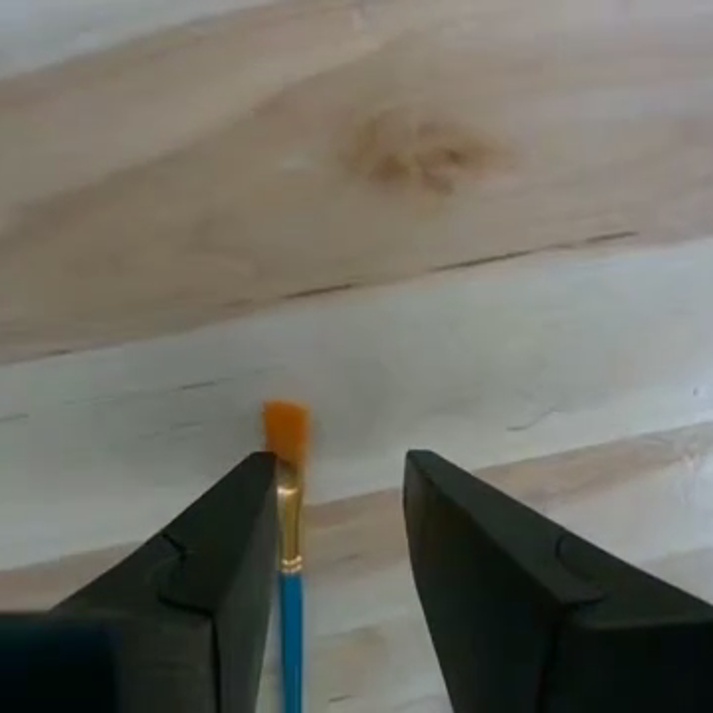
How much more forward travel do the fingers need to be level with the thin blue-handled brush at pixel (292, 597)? Around 0.7 inches to go.
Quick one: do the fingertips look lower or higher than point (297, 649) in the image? In the image, the fingertips appear higher than point (297, 649).
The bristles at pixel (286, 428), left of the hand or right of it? Should be left.
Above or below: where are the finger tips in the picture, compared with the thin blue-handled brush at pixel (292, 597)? In the picture, the finger tips are above the thin blue-handled brush at pixel (292, 597).
